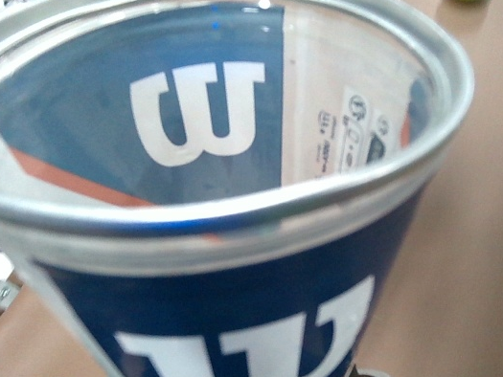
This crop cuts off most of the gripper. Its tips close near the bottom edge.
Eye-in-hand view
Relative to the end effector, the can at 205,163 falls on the left.
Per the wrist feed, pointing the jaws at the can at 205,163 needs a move up.
